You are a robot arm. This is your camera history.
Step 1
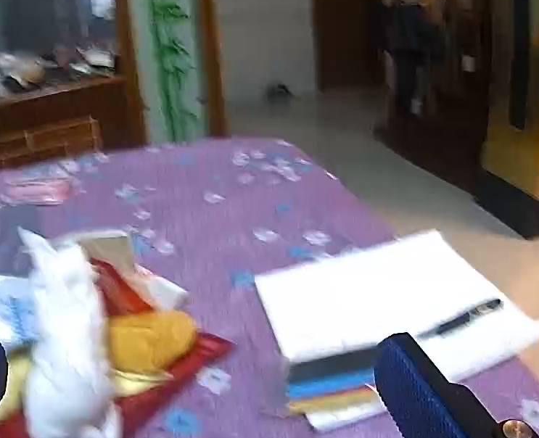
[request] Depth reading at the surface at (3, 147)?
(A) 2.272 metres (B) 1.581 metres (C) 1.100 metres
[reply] (C) 1.100 metres
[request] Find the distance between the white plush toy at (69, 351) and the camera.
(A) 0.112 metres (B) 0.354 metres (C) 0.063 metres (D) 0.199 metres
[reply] (D) 0.199 metres
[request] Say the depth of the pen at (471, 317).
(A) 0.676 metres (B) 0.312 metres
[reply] (B) 0.312 metres
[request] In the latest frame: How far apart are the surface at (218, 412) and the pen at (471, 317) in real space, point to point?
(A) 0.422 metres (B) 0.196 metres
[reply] (B) 0.196 metres
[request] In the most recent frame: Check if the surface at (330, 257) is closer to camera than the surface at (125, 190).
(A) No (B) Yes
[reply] (B) Yes
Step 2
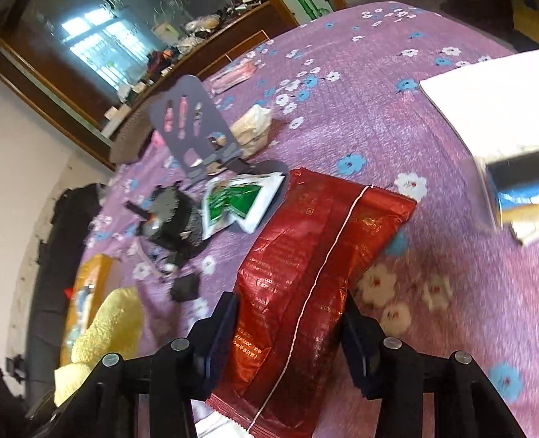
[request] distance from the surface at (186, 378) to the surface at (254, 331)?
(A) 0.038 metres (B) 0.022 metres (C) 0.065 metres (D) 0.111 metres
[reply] (A) 0.038 metres
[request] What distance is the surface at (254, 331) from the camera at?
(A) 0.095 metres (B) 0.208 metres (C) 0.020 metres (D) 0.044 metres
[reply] (A) 0.095 metres
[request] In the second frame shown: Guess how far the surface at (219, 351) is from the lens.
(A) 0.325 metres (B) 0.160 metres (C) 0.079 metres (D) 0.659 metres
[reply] (C) 0.079 metres
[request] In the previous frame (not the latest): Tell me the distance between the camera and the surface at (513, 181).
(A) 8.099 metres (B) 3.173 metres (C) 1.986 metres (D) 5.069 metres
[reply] (C) 1.986 metres
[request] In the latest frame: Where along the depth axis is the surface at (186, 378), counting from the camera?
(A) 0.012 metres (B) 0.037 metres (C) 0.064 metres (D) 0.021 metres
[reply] (C) 0.064 metres
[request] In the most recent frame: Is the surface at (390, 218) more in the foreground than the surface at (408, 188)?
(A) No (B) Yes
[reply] (B) Yes
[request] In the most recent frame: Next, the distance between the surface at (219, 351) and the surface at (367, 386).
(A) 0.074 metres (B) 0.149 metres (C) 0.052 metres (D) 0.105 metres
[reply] (C) 0.052 metres
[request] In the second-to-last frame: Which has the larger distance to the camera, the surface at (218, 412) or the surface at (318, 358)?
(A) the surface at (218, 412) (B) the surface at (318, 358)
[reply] (B) the surface at (318, 358)
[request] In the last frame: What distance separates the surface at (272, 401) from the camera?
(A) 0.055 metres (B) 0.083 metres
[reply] (B) 0.083 metres
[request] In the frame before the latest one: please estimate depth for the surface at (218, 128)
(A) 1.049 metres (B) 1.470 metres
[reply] (B) 1.470 metres
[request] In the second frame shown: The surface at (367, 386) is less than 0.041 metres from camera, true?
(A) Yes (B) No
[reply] (B) No
